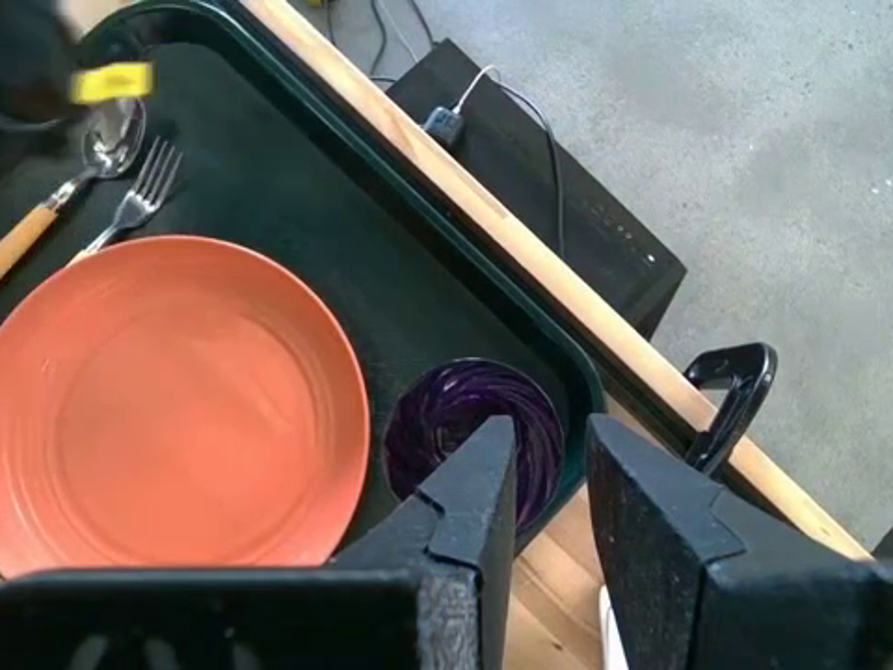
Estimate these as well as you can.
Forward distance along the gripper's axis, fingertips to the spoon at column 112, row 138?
~13.1 inches

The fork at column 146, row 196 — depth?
~16.4 inches

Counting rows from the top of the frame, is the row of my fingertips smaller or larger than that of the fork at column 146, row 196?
Larger

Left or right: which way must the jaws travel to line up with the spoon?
Left

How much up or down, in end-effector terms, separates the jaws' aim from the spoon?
1.5 inches up

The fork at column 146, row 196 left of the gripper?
Yes

